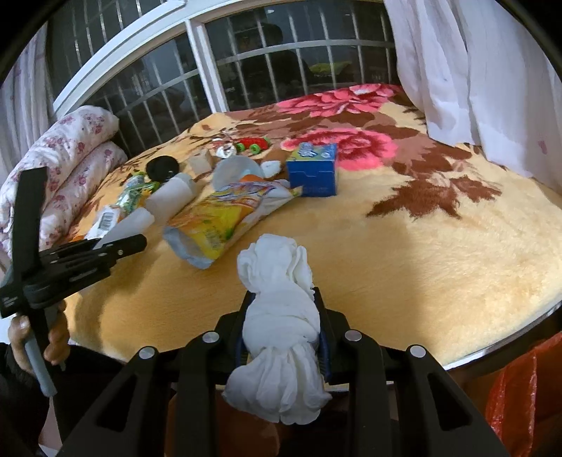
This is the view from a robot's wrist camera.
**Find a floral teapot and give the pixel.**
no floral teapot in this image

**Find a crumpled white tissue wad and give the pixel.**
(277, 316)

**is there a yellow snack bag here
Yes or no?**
yes

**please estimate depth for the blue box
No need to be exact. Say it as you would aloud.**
twenty-two centimetres

